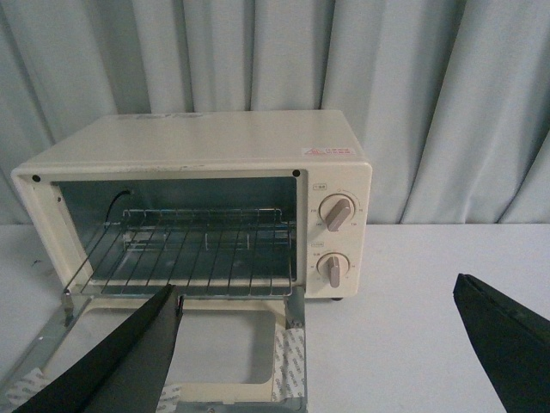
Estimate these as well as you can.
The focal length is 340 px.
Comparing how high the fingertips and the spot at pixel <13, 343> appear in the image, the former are higher.
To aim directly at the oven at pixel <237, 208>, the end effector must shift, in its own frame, down.
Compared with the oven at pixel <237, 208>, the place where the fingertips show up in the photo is lower.
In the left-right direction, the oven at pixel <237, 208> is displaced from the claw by 6.9 centimeters to the left.
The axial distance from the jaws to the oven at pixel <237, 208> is 39.3 centimeters.
